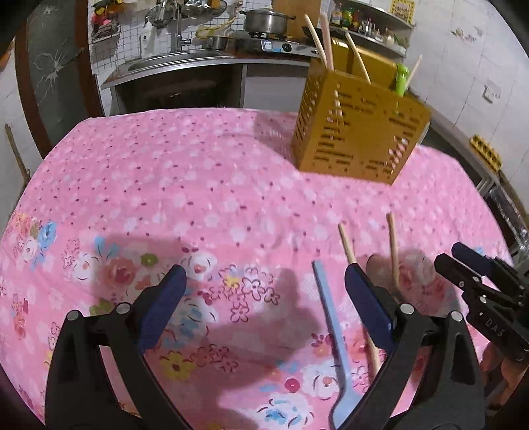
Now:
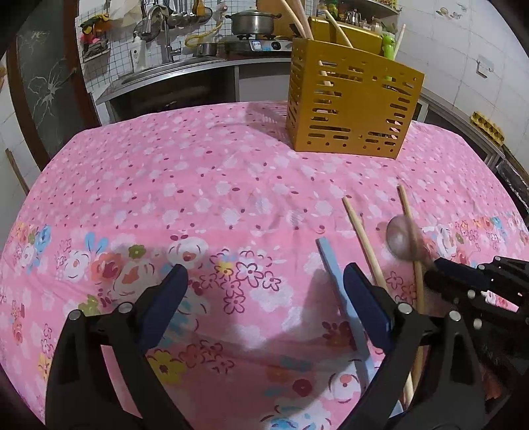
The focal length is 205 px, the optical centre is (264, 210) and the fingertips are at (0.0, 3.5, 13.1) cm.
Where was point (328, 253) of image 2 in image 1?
[321, 275]
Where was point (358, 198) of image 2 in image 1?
[352, 225]
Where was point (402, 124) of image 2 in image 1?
[402, 155]
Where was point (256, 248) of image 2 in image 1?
[260, 266]
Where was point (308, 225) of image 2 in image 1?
[306, 247]
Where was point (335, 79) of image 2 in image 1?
[346, 109]
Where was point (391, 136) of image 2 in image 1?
[390, 165]
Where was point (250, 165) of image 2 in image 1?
[257, 183]
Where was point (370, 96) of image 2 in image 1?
[377, 128]
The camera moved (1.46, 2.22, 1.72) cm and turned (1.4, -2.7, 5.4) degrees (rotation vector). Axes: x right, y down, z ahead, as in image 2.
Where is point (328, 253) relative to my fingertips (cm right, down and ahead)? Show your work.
Match in image 1: (321, 275)
Lens distortion: too large to triangulate
Estimated depth ≈ 14.3 cm
Right of the camera ≈ 4.7 cm
Down from the camera ≈ 3.1 cm
From the fingertips = (right, down, depth) − fingertips = (4.7, 3.1, 14.3) − (0.0, 3.5, 13.1) = (4.7, -0.4, 1.2) cm
Between the fingers? maybe
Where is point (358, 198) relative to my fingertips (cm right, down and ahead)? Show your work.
Match in image 1: (352, 225)
Lens distortion: too large to triangulate
Estimated depth ≈ 18.2 cm
Right of the camera ≈ 9.1 cm
Down from the camera ≈ -1.2 cm
From the fingertips = (right, down, depth) − fingertips = (9.1, -1.2, 18.2) − (0.0, 3.5, 13.1) = (9.1, -4.7, 5.1) cm
Between the fingers? no
